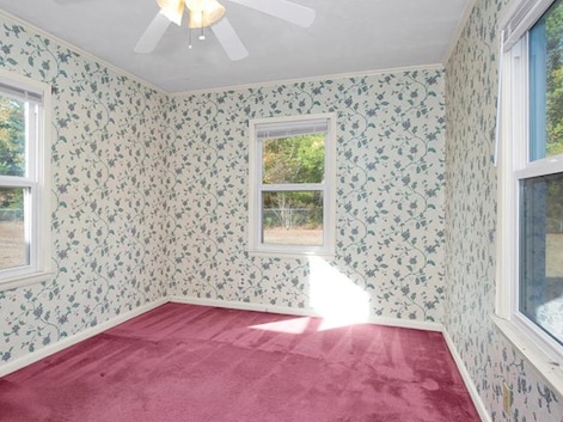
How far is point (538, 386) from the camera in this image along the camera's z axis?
1.44 m

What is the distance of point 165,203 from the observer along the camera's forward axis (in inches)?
171

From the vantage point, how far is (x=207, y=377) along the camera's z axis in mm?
2550

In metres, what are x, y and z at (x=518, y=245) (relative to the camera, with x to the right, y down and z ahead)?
(1.11, 0.16, 1.82)

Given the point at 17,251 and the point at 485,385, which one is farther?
the point at 17,251

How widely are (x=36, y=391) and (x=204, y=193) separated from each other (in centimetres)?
248

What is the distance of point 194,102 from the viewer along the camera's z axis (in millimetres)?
4259

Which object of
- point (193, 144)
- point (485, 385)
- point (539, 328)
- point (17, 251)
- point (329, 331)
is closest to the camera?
point (539, 328)

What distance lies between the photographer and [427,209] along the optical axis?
3615 millimetres

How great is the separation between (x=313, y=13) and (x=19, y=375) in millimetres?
2917

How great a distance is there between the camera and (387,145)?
3.69 m

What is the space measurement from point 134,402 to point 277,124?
2904 millimetres

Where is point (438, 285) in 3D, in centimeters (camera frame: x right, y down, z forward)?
(147, 70, 361)

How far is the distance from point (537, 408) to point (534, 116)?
1178 mm

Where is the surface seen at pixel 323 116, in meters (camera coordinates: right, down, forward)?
(0.42, -0.98, 3.84)

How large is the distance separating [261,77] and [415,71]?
59.1 inches

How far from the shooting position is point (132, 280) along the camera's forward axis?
3.77 m

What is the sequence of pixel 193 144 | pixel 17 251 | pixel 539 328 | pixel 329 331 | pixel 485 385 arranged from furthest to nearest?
pixel 193 144 → pixel 329 331 → pixel 17 251 → pixel 485 385 → pixel 539 328

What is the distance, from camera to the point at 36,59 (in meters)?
2.67

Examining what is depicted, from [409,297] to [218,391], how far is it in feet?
6.97

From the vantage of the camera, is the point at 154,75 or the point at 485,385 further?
the point at 154,75

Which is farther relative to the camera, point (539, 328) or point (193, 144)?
point (193, 144)

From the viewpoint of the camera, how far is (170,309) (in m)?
4.08
